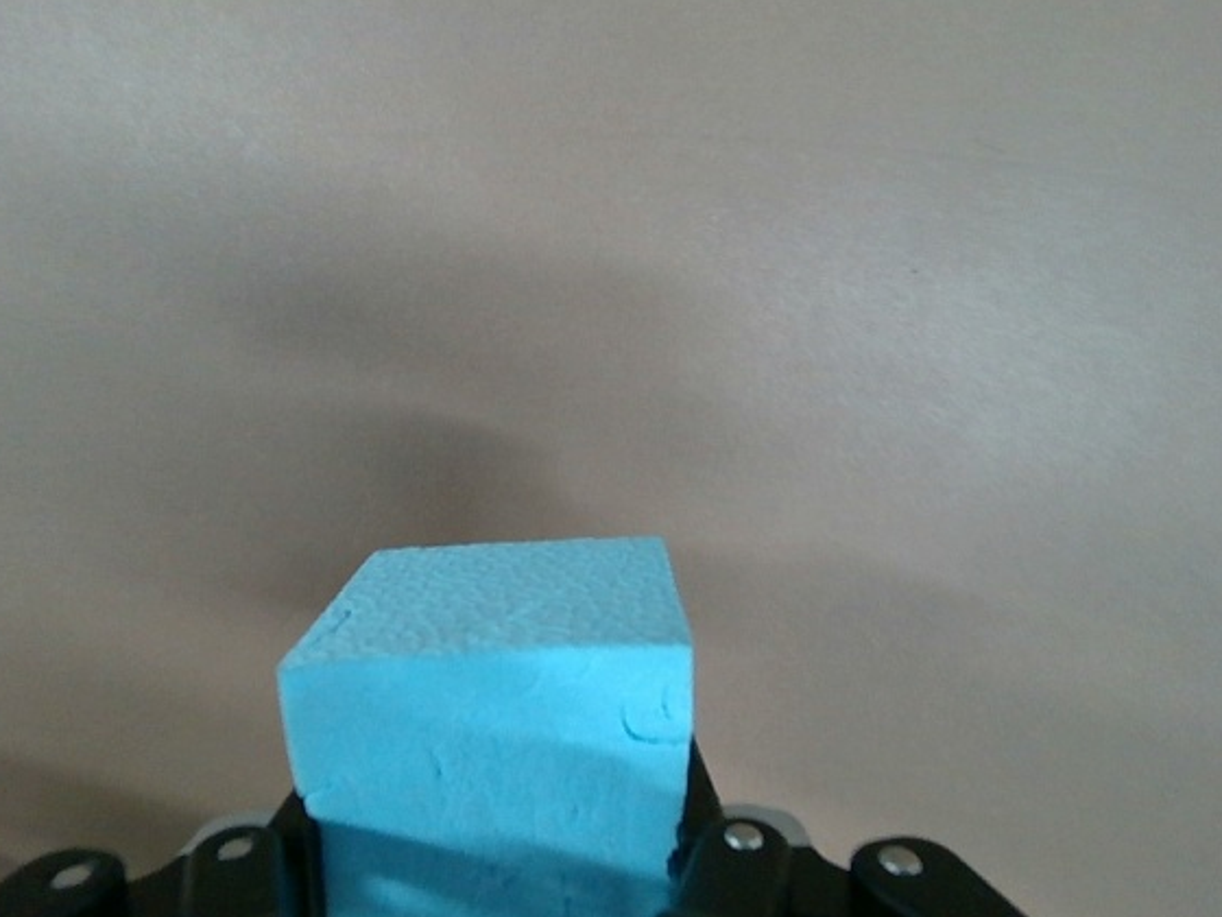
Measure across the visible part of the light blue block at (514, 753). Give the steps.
Physical span ≈ 5.4 cm
Edge pixels: (291, 753), (686, 753)
Span in the image = 686 − 291 = 395 px
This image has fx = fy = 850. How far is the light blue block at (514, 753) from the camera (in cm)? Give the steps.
Depth = focal length × physical span / span in the image = 850 × 5.4 / 395 = 11.6 cm
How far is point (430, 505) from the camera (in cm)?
27.6
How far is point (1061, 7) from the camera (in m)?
0.232
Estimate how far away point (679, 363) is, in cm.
25.9
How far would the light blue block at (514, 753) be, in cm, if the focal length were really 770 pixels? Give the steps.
Depth = focal length × physical span / span in the image = 770 × 5.4 / 395 = 10.5 cm
